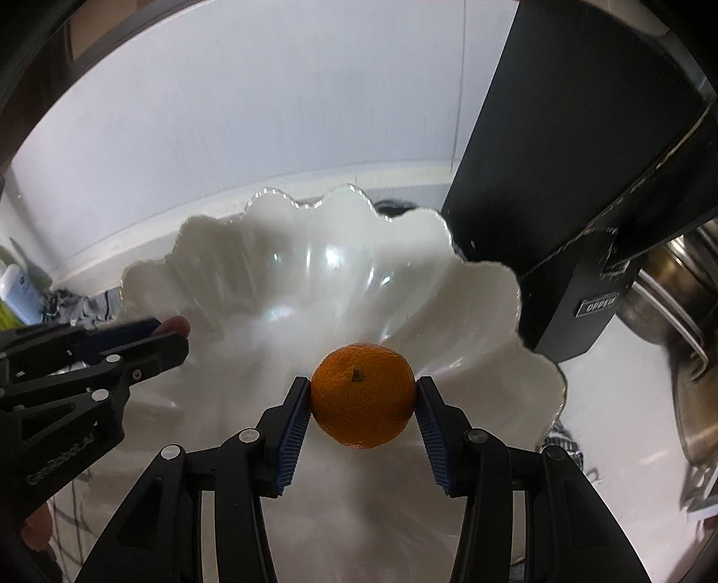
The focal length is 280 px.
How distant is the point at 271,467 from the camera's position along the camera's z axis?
0.223ft

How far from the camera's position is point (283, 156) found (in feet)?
0.69

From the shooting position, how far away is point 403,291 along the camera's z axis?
17.8 centimetres

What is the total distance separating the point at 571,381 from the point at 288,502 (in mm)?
212

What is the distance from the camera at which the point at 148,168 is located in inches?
6.91

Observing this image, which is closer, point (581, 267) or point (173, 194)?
point (581, 267)

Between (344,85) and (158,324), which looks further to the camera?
(344,85)

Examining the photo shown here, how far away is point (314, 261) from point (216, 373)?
108 millimetres

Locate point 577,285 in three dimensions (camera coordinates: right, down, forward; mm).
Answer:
(107, -12, 107)

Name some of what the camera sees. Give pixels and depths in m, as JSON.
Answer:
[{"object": "black box-shaped appliance", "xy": [575, 180], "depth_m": 0.080}, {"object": "orange mandarin", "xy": [362, 395], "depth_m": 0.099}]

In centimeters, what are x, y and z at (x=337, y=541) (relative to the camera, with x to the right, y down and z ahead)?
(-1.4, 12.5, 11.0)

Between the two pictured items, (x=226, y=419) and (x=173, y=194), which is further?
(x=173, y=194)

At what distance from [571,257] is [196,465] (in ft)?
0.54

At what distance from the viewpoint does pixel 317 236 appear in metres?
0.19

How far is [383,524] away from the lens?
0.372 feet

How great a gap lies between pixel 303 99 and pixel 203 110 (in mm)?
85

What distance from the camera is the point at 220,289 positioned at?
7.60 inches

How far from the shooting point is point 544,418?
9.5 centimetres
